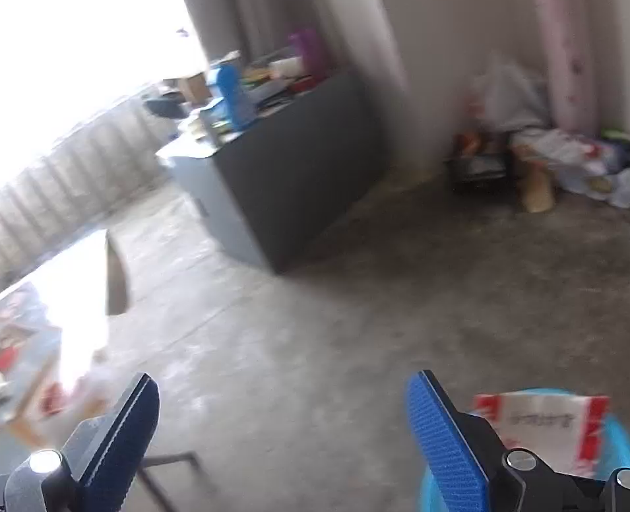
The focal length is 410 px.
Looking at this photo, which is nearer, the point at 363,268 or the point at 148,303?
the point at 363,268

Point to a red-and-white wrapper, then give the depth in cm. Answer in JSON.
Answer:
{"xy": [547, 430], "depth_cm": 37.7}

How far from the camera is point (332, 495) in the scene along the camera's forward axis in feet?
1.949

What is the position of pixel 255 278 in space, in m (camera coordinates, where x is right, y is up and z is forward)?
(-0.170, -0.063, 1.149)

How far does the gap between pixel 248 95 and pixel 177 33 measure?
0.740 metres

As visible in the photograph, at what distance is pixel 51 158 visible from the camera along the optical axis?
189.5 centimetres

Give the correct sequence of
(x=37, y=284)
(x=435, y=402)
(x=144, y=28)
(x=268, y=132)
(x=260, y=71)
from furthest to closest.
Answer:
(x=144, y=28) > (x=260, y=71) > (x=268, y=132) > (x=37, y=284) > (x=435, y=402)

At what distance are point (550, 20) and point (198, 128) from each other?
1.082 metres

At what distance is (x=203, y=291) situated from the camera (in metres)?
1.185

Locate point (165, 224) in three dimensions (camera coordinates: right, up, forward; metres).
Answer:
(-0.669, 0.150, 1.729)

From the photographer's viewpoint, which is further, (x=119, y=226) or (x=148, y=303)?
(x=119, y=226)

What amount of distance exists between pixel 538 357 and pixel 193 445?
0.719m

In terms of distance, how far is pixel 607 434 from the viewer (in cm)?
34.0

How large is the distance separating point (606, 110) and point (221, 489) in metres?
1.534

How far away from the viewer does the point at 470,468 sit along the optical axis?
7.5 cm

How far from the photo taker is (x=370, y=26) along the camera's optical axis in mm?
1063

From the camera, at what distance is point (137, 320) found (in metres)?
1.184

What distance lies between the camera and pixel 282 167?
1.057 metres
